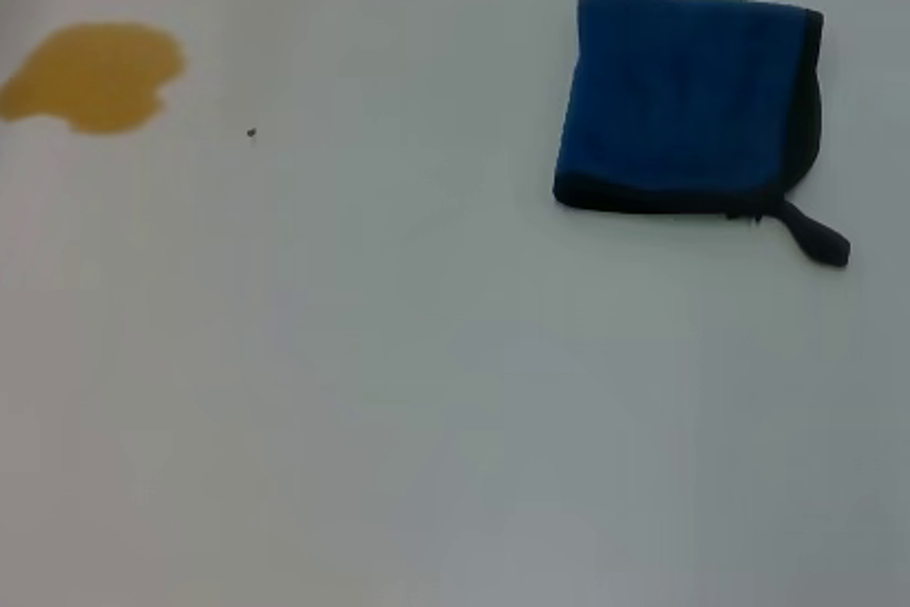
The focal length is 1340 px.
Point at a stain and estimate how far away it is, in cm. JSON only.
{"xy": [93, 76], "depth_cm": 59.9}
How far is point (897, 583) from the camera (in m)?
0.479
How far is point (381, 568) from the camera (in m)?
0.482
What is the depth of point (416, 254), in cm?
55.1
